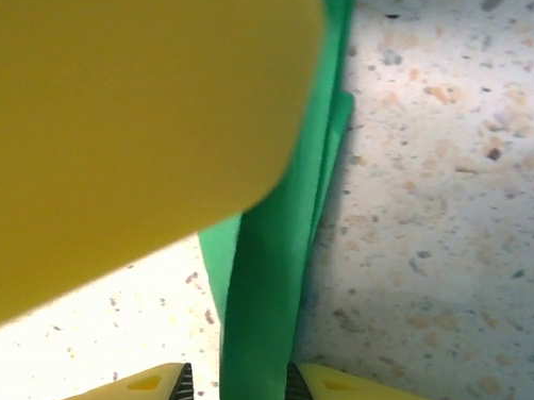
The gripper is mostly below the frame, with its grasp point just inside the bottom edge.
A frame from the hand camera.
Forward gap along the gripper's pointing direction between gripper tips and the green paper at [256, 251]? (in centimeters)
1.8 cm.
